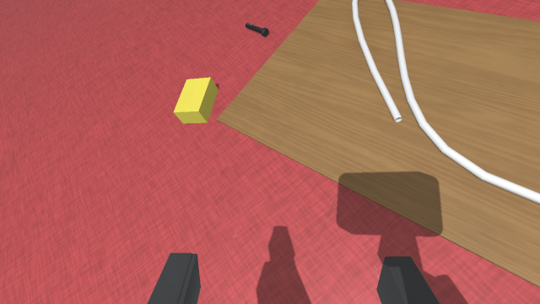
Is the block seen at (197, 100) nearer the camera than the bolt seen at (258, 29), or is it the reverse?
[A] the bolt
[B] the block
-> [B]
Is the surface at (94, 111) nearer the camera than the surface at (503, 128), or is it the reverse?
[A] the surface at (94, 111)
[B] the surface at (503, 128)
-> [B]
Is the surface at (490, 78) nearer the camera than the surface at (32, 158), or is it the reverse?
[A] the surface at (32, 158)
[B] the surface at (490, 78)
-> [B]
